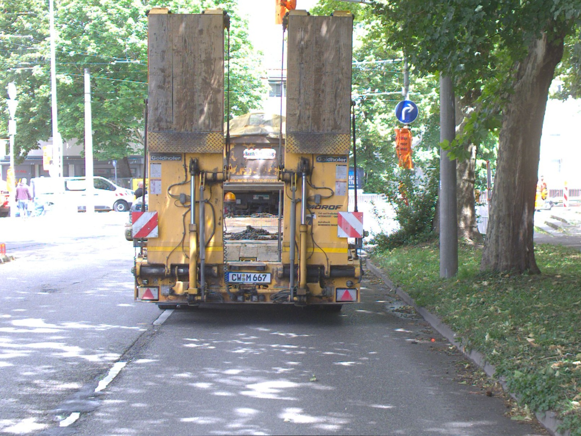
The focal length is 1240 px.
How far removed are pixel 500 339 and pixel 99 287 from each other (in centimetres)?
952

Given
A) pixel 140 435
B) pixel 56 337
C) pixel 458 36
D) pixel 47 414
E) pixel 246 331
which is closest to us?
pixel 140 435

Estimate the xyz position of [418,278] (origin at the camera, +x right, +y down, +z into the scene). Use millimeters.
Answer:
(1938, 899, 18810)

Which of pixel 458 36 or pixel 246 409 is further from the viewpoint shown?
pixel 458 36

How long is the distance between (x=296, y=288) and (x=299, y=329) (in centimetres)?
51

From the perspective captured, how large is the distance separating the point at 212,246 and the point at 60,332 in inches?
73.8

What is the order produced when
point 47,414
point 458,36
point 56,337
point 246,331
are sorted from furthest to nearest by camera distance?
point 246,331
point 56,337
point 458,36
point 47,414

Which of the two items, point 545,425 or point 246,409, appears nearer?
point 545,425

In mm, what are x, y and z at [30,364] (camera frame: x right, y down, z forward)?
(-2271, 1267, 10851)

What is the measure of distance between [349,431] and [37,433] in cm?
199

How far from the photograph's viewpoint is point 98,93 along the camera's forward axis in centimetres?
5922

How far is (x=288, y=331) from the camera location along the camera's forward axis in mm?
13680

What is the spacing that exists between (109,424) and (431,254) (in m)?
14.9

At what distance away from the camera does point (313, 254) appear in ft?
43.9

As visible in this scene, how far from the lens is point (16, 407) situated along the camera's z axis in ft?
28.8

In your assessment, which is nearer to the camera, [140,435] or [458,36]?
[140,435]

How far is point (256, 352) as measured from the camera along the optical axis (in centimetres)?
1189

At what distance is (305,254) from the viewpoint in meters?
13.3

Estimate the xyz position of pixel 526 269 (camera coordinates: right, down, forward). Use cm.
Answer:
(305, 67, 1609)

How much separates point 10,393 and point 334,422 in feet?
8.22

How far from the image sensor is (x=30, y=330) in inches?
531

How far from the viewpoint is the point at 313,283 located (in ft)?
43.7

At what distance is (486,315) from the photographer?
13.2 metres
